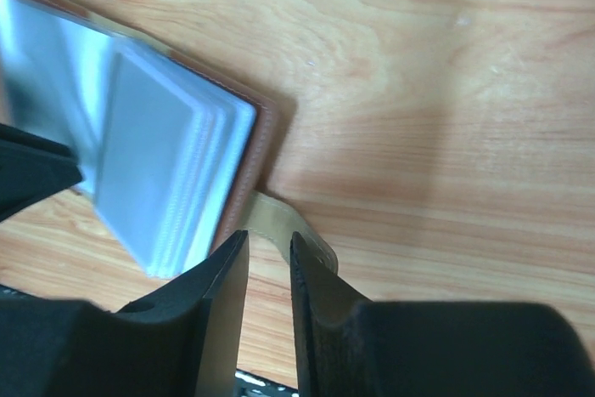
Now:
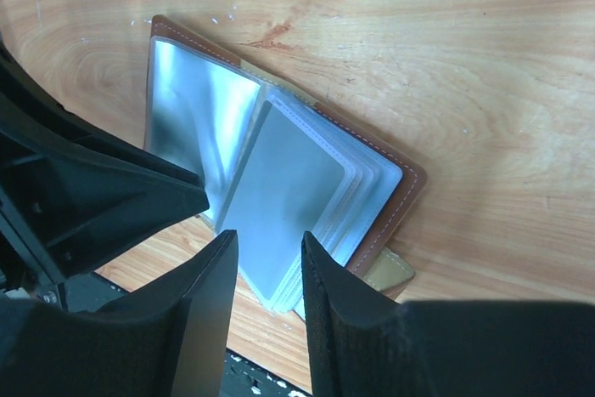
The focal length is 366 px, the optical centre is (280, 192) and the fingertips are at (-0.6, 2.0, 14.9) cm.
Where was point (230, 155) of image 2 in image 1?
[98, 119]
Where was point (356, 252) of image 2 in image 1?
[229, 200]
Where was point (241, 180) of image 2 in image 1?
[110, 143]
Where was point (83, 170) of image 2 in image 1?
out of view
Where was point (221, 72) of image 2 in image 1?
[72, 27]
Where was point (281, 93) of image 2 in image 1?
[134, 43]
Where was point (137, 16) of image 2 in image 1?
out of view
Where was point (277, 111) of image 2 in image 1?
[130, 63]
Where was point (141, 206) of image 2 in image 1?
out of view
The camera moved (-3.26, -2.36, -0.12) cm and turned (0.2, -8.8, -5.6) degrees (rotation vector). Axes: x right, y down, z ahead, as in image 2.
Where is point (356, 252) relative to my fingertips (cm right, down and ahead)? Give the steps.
Same point in image 1: (229, 200)
Lens distortion: small
Without the rotation = (229, 200) rotated by (-0.2, 8.8, 5.6) degrees = (285, 199)
Disparity in x = 285 - 356 = -71 px
Pixels from centre = 285 - 280 = 5 px
Depth = (focal length * move right - pixels from centre * move ahead) / disparity = (366 * (-3.26) - 5 * (-0.12)) / (-71) = (-1193.16 - (-0.6)) / (-71) = -1192.56 / (-71) = 16.8 cm
Right of the camera = (x - centre x) * depth / focal length = (356 - 280) * 16.8 / 366 = 3.5 cm
Down from the camera = (y - centre y) * depth / focal length = (252 - 192) * 16.8 / 366 = 2.8 cm
From the fingertips = (right, down, depth) - fingertips = (3.5, 2.8, 16.8) - (-0.6, 2.0, 14.9) = (4.1, 0.8, 1.9) cm
Would closing now pinch that exact spot? no
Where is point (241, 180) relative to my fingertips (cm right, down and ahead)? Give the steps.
Same point in image 1: (110, 143)
Lens distortion: small
Without the rotation = (110, 143) rotated by (-0.2, 8.8, 5.6) degrees = (179, 134)
Disparity in x = 179 - 241 = -62 px
Pixels from centre = 179 - 280 = -101 px
Depth = (focal length * move right - pixels from centre * move ahead) / disparity = (366 * (-3.26) - (-101) * (-0.12)) / (-62) = (-1193.16 - 12.12) / (-62) = -1205.28 / (-62) = 19.4 cm
Right of the camera = (x - centre x) * depth / focal length = (241 - 280) * 19.4 / 366 = -2.1 cm
Down from the camera = (y - centre y) * depth / focal length = (180 - 192) * 19.4 / 366 = -0.6 cm
From the fingertips = (right, down, depth) - fingertips = (-2.1, -0.6, 19.4) - (-0.6, 2.0, 14.9) = (-1.5, -2.6, 4.5) cm
Would closing now pinch that exact spot? no
